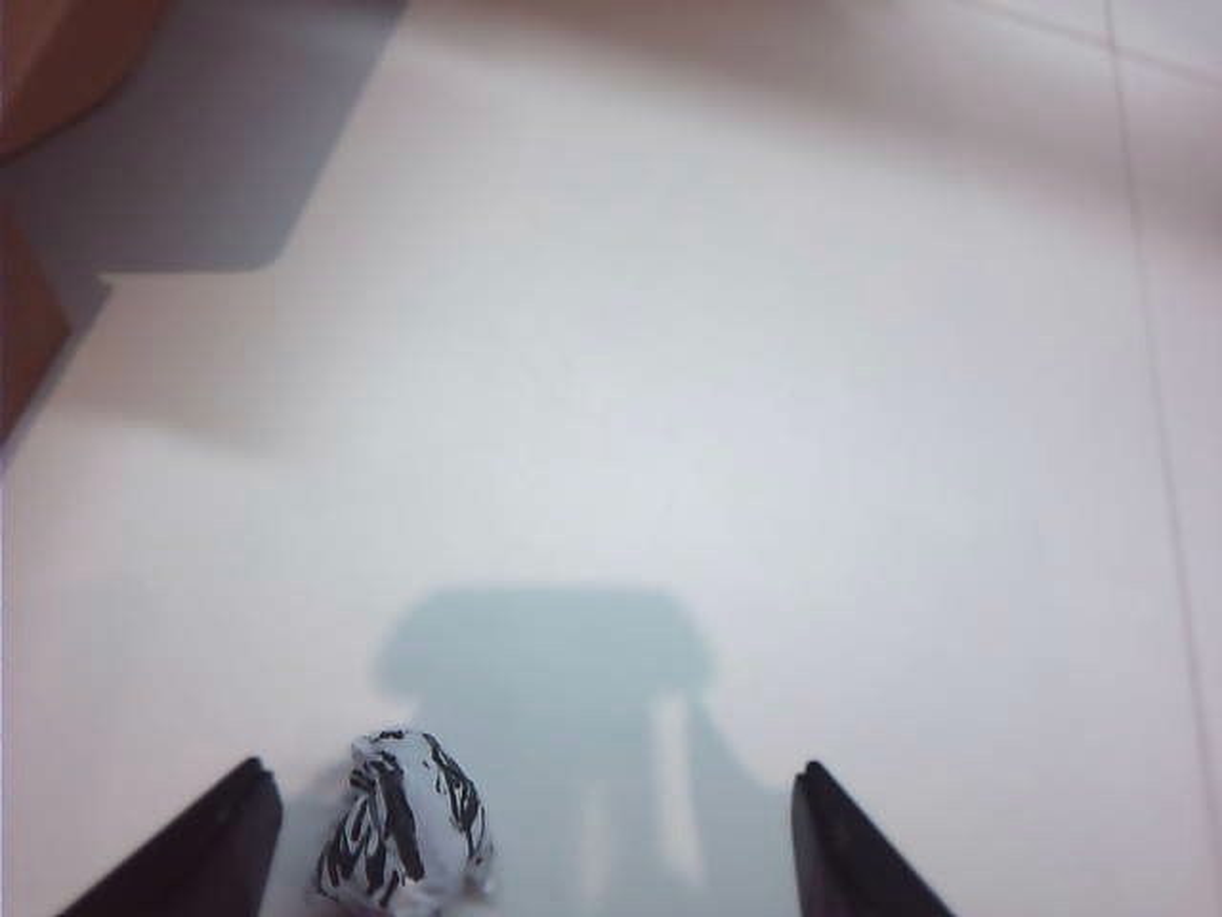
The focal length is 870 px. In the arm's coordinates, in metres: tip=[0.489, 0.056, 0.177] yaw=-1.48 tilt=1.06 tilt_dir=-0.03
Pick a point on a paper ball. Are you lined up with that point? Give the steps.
Paper ball: at (403, 824)
Going straight down, the gripper lands at: (473, 861)
Offset right in the picture: about -0.016 m
Offset up in the picture: about 0.007 m
Picture right, in the arm's axes = (cos(yaw), sin(yaw)) = (cos(-1.48), sin(-1.48)) = (0.091, -0.996)
Picture up, in the arm's axes = (-sin(yaw), cos(yaw)) = (0.996, 0.091)
Move = offset right * picture right + offset up * picture up = -0.016 * (0.091, -0.996) + 0.007 * (0.996, 0.091) = (0.006, 0.017) m
Goal = tip + move = (0.489, 0.056) + (0.006, 0.017) = (0.495, 0.073) m
Distance to move = sqrt(0.006^2 + 0.017^2) = 0.018 m
Lined up (within 0.02 m)? 0.018 < 0.02, so yes
